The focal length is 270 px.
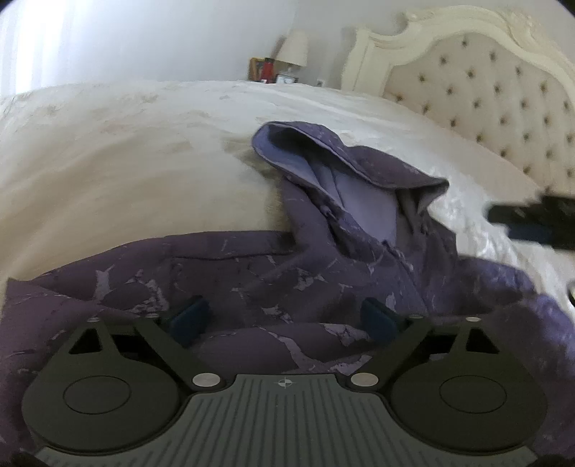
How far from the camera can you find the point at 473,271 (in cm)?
21.3

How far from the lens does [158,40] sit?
82.6 centimetres

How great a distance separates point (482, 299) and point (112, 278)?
10.83 inches

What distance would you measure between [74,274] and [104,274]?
18 millimetres

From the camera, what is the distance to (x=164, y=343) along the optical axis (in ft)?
0.24

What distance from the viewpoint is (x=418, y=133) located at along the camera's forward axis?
2.614 feet

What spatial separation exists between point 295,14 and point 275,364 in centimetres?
184.9

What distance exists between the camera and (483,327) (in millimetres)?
73

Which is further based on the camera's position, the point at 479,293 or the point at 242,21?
the point at 242,21

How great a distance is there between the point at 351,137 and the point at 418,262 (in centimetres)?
35.6

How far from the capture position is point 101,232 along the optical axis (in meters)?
0.14

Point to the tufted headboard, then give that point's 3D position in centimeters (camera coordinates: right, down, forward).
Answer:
[478, 89], at (92.2, -72.3, 85.8)

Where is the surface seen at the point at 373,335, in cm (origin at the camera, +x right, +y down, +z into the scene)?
(4.2, 4.4, 11.4)

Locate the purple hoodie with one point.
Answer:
(230, 280)

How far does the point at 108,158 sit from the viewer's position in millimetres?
200

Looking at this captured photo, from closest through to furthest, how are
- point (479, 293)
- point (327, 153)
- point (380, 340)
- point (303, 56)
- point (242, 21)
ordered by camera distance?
point (380, 340) < point (479, 293) < point (327, 153) < point (242, 21) < point (303, 56)

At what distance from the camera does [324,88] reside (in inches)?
39.38

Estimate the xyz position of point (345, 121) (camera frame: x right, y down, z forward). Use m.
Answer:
(0.148, -0.293, 0.594)

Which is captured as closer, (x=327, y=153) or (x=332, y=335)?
(x=332, y=335)
